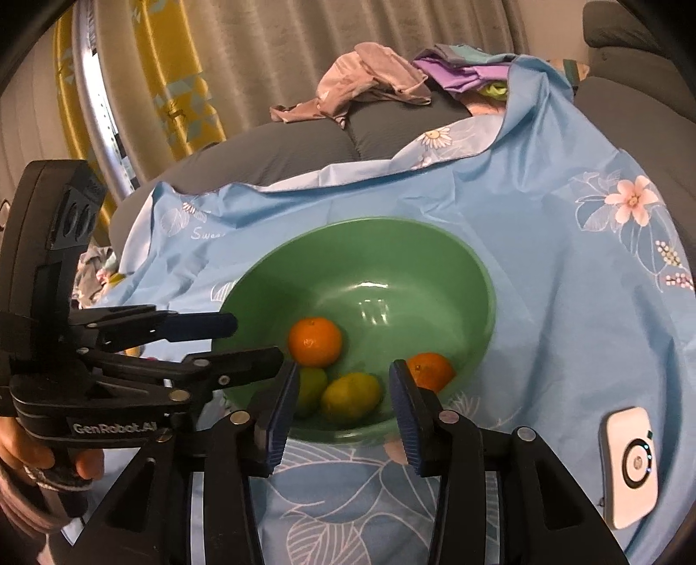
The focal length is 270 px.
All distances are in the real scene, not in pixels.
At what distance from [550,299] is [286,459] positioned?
0.283m

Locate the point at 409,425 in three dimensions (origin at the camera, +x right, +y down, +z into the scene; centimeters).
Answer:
(2.1, 4.3, 8.1)

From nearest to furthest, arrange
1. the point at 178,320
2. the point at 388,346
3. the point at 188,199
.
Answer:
the point at 178,320, the point at 388,346, the point at 188,199

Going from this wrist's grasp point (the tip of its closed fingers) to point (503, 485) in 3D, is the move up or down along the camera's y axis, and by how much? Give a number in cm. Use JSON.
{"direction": "down", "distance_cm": 1.9}

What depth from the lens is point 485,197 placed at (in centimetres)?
40.0

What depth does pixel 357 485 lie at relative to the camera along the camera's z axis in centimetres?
15.0

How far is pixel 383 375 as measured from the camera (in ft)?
0.699

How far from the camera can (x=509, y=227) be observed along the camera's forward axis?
333mm

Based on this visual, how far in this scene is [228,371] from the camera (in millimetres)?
107

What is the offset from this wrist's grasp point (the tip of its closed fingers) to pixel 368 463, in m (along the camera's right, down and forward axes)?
(0.014, 0.079, 0.032)

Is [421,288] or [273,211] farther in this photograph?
[273,211]

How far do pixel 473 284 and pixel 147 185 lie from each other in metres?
0.857

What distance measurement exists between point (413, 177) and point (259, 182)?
0.327 m

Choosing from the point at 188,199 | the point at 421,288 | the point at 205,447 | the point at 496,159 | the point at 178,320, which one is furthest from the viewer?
the point at 188,199

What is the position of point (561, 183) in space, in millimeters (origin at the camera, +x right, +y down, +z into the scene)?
(400, -213, 346)

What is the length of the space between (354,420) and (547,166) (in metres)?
0.554

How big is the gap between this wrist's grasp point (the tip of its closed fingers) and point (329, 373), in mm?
100

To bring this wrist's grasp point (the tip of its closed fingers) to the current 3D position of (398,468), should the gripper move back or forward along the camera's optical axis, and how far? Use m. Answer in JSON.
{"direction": "forward", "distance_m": 0.024}

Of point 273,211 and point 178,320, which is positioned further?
point 273,211

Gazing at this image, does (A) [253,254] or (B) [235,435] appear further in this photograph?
(A) [253,254]

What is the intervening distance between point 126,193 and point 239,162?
0.807 meters

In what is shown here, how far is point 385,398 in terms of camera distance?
0.639ft

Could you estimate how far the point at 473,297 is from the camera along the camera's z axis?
0.616 ft

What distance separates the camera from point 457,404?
0.178 m

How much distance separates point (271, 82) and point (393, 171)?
2.320ft

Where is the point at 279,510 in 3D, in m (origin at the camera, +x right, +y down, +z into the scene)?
(-0.048, 0.151, 0.142)

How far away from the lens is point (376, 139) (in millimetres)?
490
